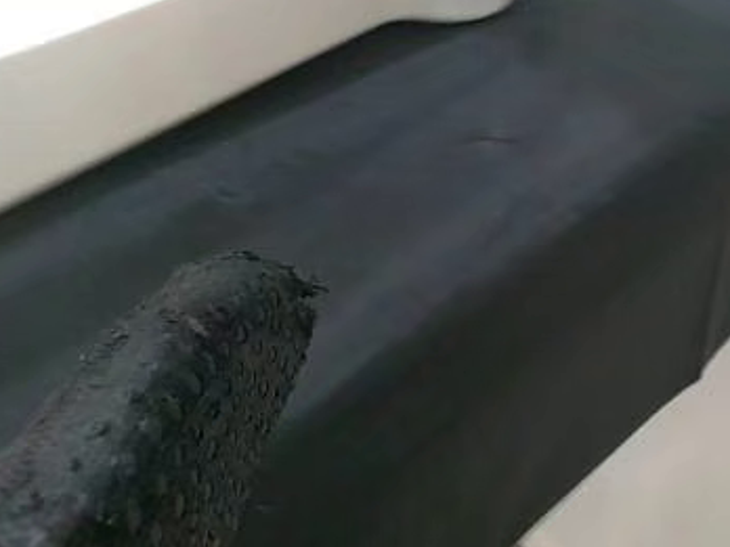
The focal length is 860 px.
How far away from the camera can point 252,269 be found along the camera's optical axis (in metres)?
0.09

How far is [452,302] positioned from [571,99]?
9.8 centimetres

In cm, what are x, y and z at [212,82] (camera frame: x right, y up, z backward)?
(-4.3, 5.5, -24.9)

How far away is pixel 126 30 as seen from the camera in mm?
222

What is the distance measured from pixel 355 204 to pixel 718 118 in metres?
0.13

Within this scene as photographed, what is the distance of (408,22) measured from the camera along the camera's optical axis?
0.29 m

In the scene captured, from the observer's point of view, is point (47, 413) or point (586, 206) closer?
point (47, 413)

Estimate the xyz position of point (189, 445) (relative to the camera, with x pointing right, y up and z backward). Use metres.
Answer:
(-0.014, -0.014, -0.072)

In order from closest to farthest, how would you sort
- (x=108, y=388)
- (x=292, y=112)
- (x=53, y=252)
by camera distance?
(x=108, y=388), (x=53, y=252), (x=292, y=112)

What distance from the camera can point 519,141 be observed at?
0.25 m

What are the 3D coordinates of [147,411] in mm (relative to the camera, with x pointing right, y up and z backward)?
(-16, -10, -68)

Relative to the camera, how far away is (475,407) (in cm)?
22.2

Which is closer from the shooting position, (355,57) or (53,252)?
(53,252)

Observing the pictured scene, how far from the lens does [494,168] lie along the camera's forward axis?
239 millimetres

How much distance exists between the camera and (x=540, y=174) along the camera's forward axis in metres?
0.24

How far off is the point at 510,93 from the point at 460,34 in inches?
1.49

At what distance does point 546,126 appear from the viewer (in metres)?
0.26

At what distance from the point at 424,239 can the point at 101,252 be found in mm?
76

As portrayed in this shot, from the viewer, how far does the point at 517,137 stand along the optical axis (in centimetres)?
24.9

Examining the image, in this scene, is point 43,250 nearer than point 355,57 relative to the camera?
Yes

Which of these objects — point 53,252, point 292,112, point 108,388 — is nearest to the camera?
point 108,388

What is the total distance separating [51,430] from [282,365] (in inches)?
1.29

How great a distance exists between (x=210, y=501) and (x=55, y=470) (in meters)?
0.02
